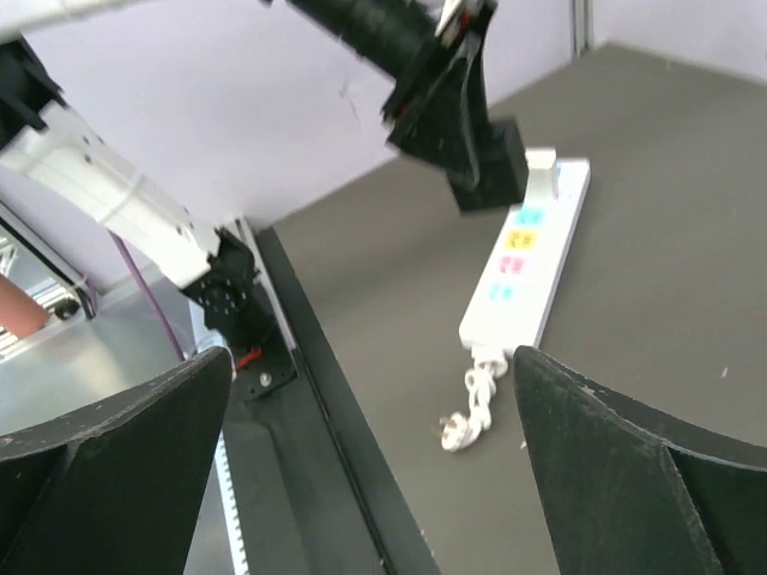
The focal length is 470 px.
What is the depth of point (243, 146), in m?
0.789
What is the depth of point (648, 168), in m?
0.607
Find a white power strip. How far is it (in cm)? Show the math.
Pixel: (507, 312)
Opposite edges: (476, 289), (547, 316)
Apparent span = √((547 − 476)² + (316 − 289)²) = 76 px
Physical span ≈ 8.3 cm
Distance = focal length × physical span ÷ apparent span = 470 × 8.3 ÷ 76 = 51.3 cm
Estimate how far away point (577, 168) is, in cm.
60.7
